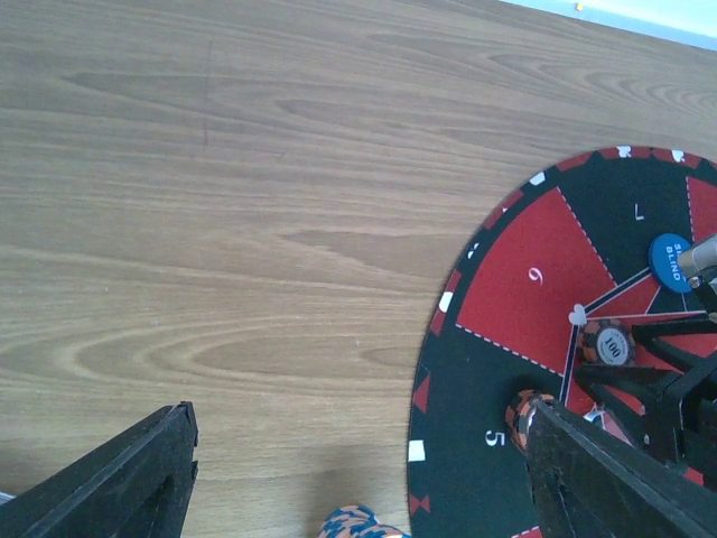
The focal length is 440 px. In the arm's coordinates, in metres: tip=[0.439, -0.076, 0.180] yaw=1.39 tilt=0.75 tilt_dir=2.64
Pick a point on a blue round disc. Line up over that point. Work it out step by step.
Blue round disc: at (666, 249)
Spot straight below the gripper: (278, 406)
Gap right in the picture: about 0.301 m
Gap up in the picture: about 0.113 m
Picture right, in the arm's axes = (cos(yaw), sin(yaw)) = (cos(1.39), sin(1.39)) = (0.180, 0.984)
Picture up, in the arm's axes = (-sin(yaw), cos(yaw)) = (-0.984, 0.180)
Move = gap right * picture right + gap up * picture up = 0.301 * (0.180, 0.984) + 0.113 * (-0.984, 0.180) = (-0.057, 0.317) m
Goal = tip + move = (0.439, -0.076) + (-0.057, 0.317) = (0.382, 0.241) m
Distance to move = sqrt((-0.057)^2 + 0.317^2) = 0.322 m
Already lined up (within 0.02 m)? 0.322 >= 0.02, so no
